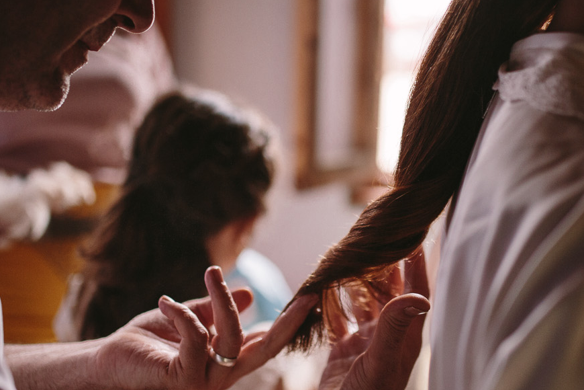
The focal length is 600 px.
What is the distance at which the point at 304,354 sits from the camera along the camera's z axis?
2.63 feet

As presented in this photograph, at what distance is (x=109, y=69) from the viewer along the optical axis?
2079 millimetres

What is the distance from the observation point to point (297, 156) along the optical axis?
101 inches

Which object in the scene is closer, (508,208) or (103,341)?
(508,208)

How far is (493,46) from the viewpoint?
617 mm

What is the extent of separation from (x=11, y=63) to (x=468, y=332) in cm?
52

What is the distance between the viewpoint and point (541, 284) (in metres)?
0.40

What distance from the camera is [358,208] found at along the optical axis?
2.85 metres

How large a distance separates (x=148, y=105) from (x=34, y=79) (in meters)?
1.49

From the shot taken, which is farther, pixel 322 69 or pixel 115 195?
pixel 322 69

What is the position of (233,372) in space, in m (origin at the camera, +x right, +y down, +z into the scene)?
(-0.08, 0.24, 0.79)

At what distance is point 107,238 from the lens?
47.9 inches

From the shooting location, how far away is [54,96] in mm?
689

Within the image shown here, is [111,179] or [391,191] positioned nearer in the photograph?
[391,191]

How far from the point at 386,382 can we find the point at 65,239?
49.4 inches

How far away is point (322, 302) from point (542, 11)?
428mm

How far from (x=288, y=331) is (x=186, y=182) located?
1.54ft

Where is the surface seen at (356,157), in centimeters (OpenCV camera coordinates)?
(31, -18, 285)

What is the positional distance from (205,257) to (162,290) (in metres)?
0.09

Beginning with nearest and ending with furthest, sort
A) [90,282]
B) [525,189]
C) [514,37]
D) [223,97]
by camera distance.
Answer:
[525,189], [514,37], [90,282], [223,97]

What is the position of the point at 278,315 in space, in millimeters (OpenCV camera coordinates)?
(-16, 160, 786)

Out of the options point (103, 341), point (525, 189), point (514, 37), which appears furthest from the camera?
point (103, 341)

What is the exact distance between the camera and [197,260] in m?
1.02
